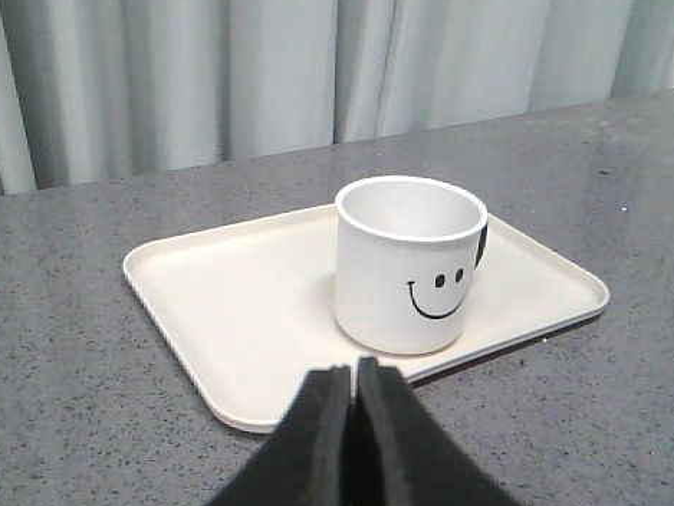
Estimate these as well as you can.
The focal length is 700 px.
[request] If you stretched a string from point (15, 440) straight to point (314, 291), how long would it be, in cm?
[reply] 21.0 cm
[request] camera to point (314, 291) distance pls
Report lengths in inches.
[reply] 19.6 in
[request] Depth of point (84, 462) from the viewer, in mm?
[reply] 354 mm
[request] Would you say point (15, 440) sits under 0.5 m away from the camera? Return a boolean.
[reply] True
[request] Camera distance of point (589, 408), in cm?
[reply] 40.9 cm
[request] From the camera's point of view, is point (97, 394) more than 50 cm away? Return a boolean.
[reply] False
